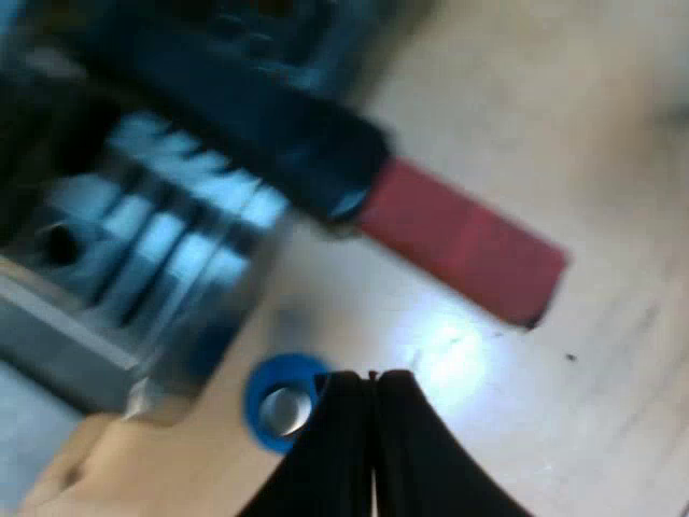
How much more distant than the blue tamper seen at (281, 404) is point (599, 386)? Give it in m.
0.074 metres.
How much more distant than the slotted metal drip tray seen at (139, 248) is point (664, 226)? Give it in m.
0.068 metres.
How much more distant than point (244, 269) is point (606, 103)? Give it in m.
0.068 metres.
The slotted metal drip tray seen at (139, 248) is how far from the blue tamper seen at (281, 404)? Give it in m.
0.092 metres.
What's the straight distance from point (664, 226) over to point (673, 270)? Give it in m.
0.024 metres.
